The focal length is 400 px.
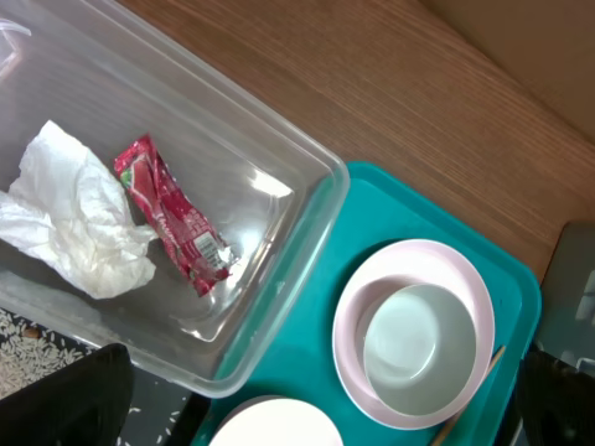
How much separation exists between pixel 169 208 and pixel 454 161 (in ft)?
1.005

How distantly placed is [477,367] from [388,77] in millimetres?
321

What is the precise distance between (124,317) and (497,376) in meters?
0.390

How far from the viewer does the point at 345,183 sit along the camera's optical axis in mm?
290

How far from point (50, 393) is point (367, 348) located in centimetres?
34.9

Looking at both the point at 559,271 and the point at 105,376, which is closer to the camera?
the point at 105,376

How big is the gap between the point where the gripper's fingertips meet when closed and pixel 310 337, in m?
0.298

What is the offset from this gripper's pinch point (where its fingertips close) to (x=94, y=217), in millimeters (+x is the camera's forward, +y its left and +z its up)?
(218, 158, 38)

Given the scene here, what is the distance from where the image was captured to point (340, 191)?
29.0cm

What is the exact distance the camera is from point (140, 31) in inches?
10.38

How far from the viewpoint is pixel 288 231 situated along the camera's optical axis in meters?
0.378

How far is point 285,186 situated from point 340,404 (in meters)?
0.217

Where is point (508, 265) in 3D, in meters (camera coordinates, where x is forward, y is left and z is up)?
(0.444, -0.243, -0.049)

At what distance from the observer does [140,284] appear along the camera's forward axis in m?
0.321

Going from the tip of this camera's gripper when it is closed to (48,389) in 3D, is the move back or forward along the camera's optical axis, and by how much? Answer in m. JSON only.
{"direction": "back", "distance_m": 0.023}

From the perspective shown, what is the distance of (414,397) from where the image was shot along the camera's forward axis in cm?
38.8

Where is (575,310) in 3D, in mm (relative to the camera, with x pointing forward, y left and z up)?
(411, -301, -95)

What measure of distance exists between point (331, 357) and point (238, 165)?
7.98 inches

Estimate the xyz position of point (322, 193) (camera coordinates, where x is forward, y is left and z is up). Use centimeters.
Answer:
(31.9, -2.1, 2.3)

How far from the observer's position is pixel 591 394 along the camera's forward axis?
0.220ft

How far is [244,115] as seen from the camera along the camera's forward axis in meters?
0.287

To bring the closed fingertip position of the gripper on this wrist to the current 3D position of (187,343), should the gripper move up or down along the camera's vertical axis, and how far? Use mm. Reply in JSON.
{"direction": "down", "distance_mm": 70}

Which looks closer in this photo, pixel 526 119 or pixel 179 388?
pixel 179 388

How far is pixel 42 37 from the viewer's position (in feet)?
1.107

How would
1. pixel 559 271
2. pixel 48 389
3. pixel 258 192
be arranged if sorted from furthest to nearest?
pixel 559 271
pixel 258 192
pixel 48 389

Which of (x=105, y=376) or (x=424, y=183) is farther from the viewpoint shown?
(x=424, y=183)

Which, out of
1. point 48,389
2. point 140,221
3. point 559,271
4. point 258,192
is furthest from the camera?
point 559,271
